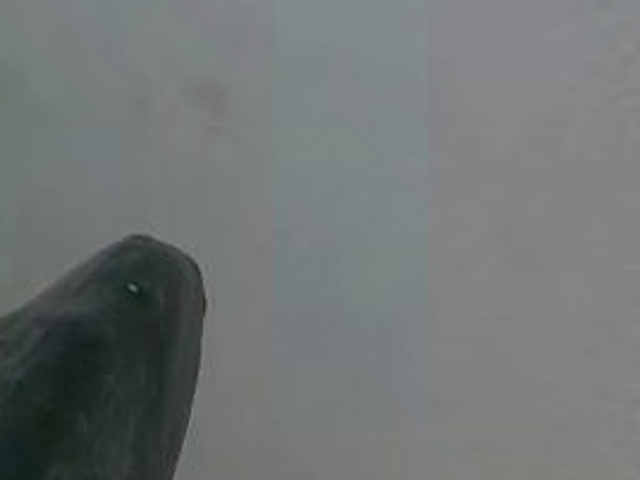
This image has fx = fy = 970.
If I'm looking through this camera, how far away is the spot at <617, 321>? ~300 mm
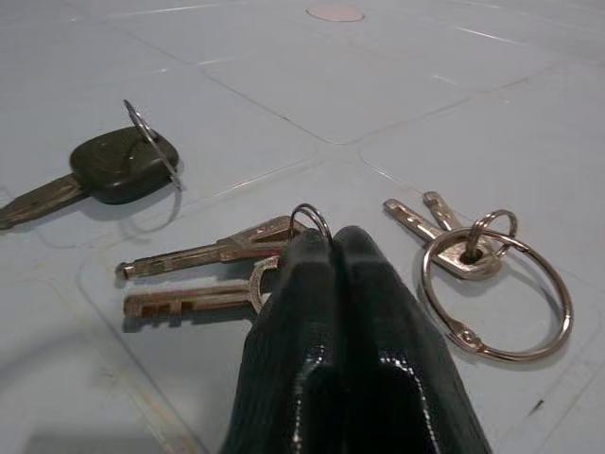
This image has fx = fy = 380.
If I'm looking through this camera, how far away is the spot at <143, 130>? ~142 mm
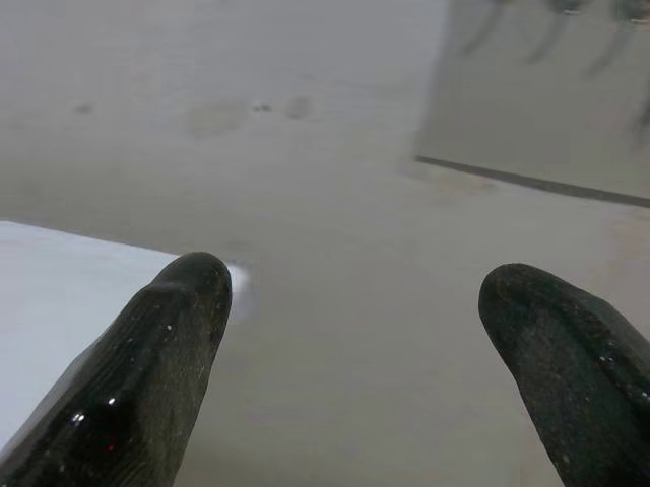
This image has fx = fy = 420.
If I'm looking through this camera, how far away is the spot at <589, 325>? ~69 mm
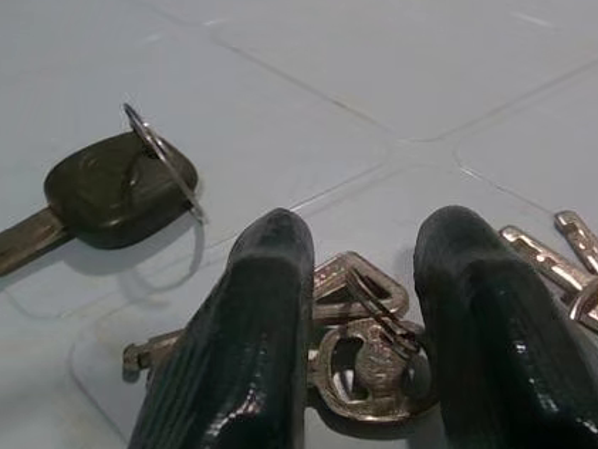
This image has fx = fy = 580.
If I'm looking through this camera, how far away is the spot at <591, 232>? ~136 mm
